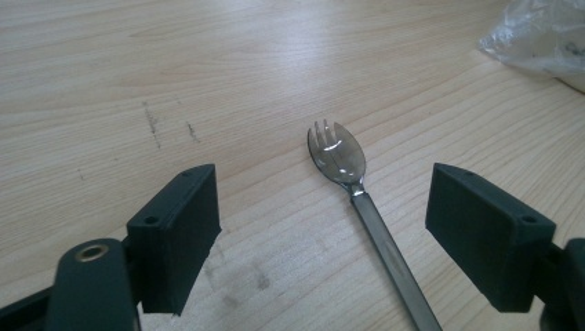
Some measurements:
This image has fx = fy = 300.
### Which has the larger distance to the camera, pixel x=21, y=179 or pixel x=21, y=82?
Pixel x=21, y=82

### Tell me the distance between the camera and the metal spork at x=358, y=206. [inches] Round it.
~6 inches

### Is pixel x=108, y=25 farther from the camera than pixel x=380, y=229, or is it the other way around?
Pixel x=108, y=25

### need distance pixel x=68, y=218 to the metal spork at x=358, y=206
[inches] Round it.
~6 inches

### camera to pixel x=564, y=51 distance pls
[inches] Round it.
~9 inches

